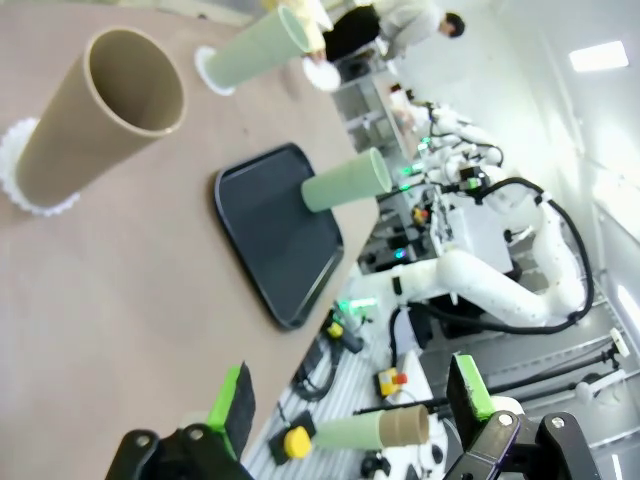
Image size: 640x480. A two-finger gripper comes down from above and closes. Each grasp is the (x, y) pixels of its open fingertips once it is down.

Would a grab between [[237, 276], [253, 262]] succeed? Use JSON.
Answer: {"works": true}

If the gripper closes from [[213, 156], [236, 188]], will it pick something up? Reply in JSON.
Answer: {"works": true}

